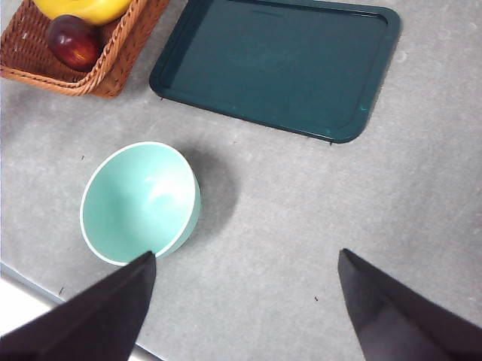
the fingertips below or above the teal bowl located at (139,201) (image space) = below
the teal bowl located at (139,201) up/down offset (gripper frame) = down by 8.8cm
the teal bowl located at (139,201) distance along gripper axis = 23.9cm
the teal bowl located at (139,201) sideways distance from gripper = left by 11.9cm
